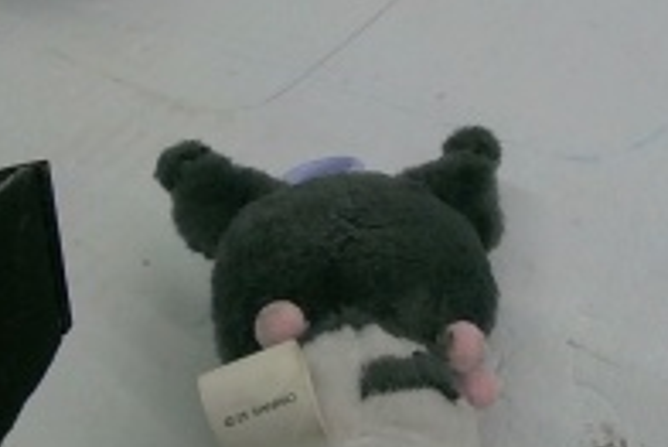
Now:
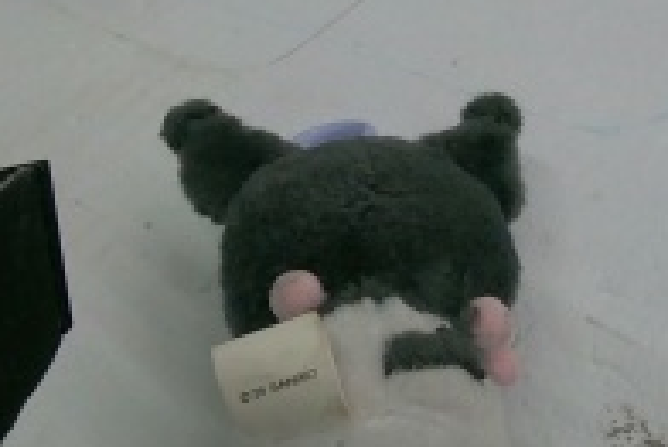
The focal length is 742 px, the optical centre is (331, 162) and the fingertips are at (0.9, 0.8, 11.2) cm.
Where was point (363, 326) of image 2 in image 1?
[342, 352]
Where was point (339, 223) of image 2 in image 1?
[319, 255]
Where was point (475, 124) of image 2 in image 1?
[455, 157]
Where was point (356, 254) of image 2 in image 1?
[336, 284]
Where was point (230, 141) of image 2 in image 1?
[220, 180]
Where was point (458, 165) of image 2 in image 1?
[437, 197]
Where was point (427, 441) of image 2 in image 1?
out of view
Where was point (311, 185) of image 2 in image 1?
[294, 220]
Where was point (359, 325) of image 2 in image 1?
[338, 352]
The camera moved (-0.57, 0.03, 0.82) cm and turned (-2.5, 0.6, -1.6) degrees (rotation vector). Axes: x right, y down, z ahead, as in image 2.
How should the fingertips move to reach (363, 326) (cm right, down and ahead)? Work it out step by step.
Match in image 1: (342, 352)
Lens distortion: small
Without the rotation = (342, 352) rotated by (2.5, -0.6, 1.6) degrees = (329, 318)
Shift in x = 329 - 363 = -34 px
Pixels from centre = 329 - 331 = -2 px
Depth = (focal length · move right - pixels from centre · move ahead) / shift = (742 · (-0.57) - (-2) · 0.82) / (-34) = (-422.94 - (-1.64)) / (-34) = -421.3 / (-34) = 12.4 cm
Right of the camera = (x - centre x) · depth / focal length = (363 - 331) · 12.4 / 742 = 0.5 cm
Down from the camera = (y - centre y) · depth / focal length = (326 - 162) · 12.4 / 742 = 2.7 cm
Offset = (right, down, depth) - fingertips = (0.5, 2.7, 12.4) - (0.9, 0.8, 11.2) = (-0.4, 1.9, 1.2) cm
Would the fingertips close on that exact spot? no
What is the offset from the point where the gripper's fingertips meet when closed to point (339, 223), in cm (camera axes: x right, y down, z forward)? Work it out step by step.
Match in image 1: (319, 255)
Lens distortion: small
Without the rotation = (319, 255) rotated by (2.5, -0.6, 1.6) degrees = (309, 222)
Shift in x = 309 - 339 = -30 px
Pixels from centre = 309 - 331 = -22 px
Depth = (focal length · move right - pixels from centre · move ahead) / shift = (742 · (-0.57) - (-22) · 0.82) / (-30) = (-422.94 - (-18.04)) / (-30) = -404.9 / (-30) = 13.5 cm
Right of the camera = (x - centre x) · depth / focal length = (339 - 331) · 13.5 / 742 = 0.1 cm
Down from the camera = (y - centre y) · depth / focal length = (223 - 162) · 13.5 / 742 = 1.1 cm
Offset = (right, down, depth) - fingertips = (0.1, 1.1, 13.5) - (0.9, 0.8, 11.2) = (-0.8, 0.3, 2.3) cm
Would the fingertips close on that exact spot? no
